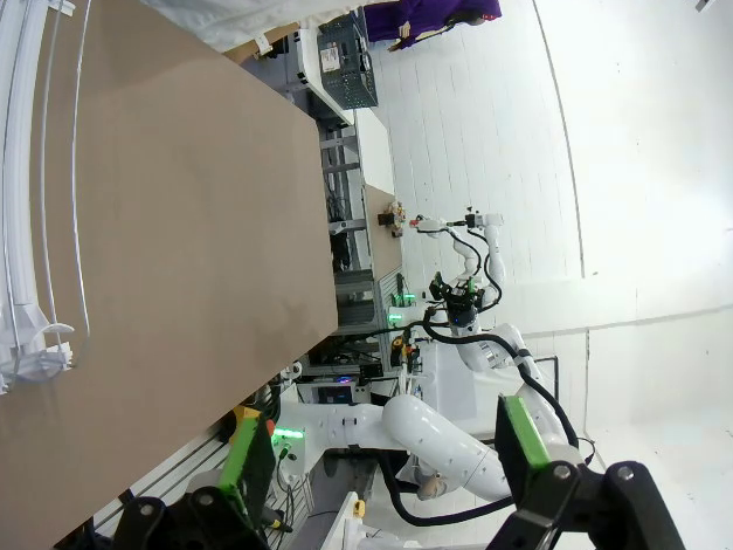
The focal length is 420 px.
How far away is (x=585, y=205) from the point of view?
3.879 meters

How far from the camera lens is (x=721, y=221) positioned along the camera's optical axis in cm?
345.1

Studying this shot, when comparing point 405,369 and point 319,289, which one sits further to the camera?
point 405,369

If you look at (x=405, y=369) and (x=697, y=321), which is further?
(x=697, y=321)

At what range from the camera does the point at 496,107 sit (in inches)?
156.39

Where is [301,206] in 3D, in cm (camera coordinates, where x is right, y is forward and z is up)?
(-15.7, 99.5, 16.5)

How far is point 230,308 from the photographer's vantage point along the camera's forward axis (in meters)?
0.650

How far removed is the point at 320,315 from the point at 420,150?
3500 millimetres

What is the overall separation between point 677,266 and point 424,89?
3289 mm

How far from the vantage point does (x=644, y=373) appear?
389.7cm

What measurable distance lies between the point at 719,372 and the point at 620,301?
1694 mm

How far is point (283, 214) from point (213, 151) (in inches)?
11.01

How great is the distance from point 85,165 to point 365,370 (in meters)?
2.745

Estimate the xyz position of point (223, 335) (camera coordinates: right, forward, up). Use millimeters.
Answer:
(-219, 619, -91)

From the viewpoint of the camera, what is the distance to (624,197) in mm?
3758

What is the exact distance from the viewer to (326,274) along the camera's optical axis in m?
1.139

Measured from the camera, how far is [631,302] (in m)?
3.860

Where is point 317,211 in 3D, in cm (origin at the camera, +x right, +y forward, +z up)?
(-13.1, 111.7, 17.1)

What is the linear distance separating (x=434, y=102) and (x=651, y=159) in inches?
94.28

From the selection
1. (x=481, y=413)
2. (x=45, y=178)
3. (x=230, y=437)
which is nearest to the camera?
(x=45, y=178)

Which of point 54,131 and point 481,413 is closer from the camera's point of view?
point 54,131

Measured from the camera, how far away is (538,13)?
3.727 metres

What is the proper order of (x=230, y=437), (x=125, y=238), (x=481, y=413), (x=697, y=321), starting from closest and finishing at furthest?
(x=125, y=238) < (x=230, y=437) < (x=481, y=413) < (x=697, y=321)
